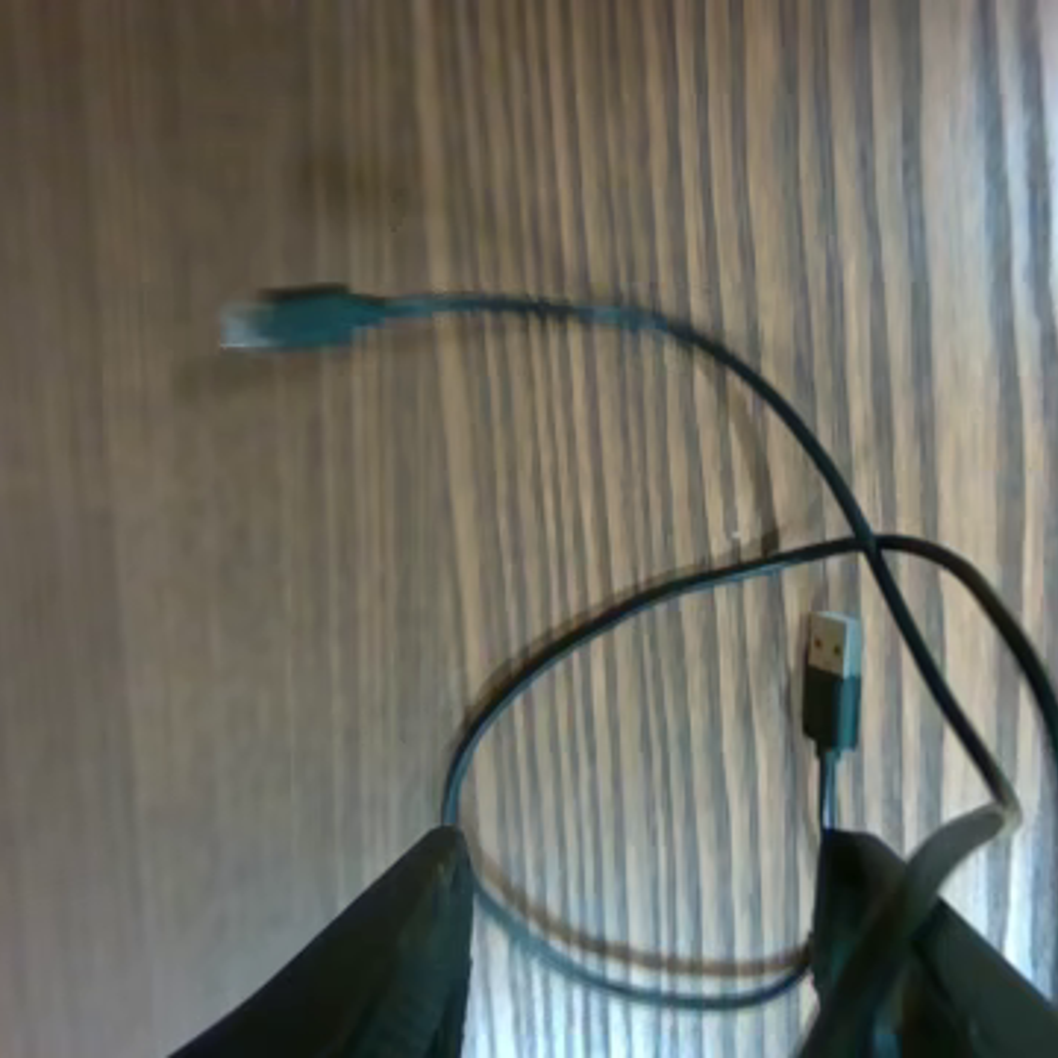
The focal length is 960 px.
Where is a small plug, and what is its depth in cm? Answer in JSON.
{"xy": [304, 318], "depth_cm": 20.6}
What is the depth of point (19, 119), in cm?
20.0
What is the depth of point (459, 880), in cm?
8.8
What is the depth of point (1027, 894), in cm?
22.9
